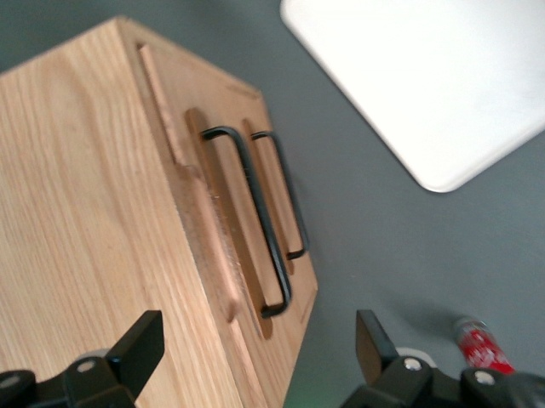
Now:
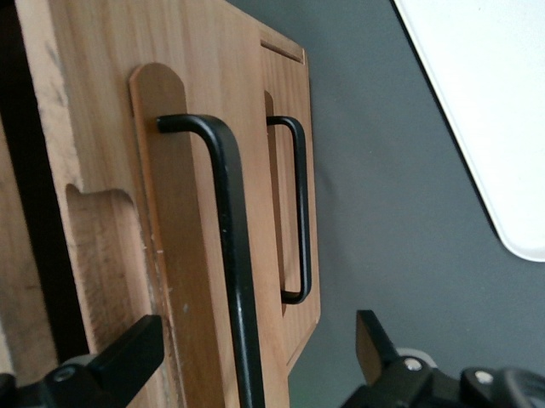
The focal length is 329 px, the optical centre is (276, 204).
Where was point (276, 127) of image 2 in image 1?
[258, 141]
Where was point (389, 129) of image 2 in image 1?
[330, 130]
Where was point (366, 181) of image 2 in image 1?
[324, 170]
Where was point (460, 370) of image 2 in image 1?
[425, 288]
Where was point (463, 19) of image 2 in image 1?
[356, 52]
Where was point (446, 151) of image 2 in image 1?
[370, 136]
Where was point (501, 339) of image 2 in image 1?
[443, 255]
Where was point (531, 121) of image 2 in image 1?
[414, 105]
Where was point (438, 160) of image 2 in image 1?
[367, 143]
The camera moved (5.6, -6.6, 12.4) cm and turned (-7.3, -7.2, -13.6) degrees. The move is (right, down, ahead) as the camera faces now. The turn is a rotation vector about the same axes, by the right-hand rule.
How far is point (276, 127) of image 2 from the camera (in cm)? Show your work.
In image 1: (258, 141)
Lens distortion: small
Corrected for the turn = (258, 141) rotated by (7.3, 7.2, 13.6) degrees = (320, 99)
Disparity in x = 320 − 276 = 44 px
Pixels from centre = 320 − 276 = 44 px
Depth = (focal length × move right − pixels from centre × move ahead) ÷ disparity = (329 × 5.6 − 44 × 12.4) ÷ 44 = (1842.4 − 545.6) ÷ 44 = 1296.8 ÷ 44 = 29.5 cm
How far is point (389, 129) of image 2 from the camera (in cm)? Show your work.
In image 1: (330, 130)
Lens distortion: small
Corrected for the turn = (330, 130) rotated by (7.3, 7.2, 13.6) degrees = (398, 103)
Disparity in y = 103 − 129 = -26 px
Pixels from centre = 103 − 204 = -101 px
Depth = (focal length × move down − pixels from centre × move ahead) ÷ disparity = (329 × (-6.6) − (-101) × 12.4) ÷ (-26) = (-2171.4 − (-1252.4)) ÷ (-26) = -919 ÷ (-26) = 35.3 cm
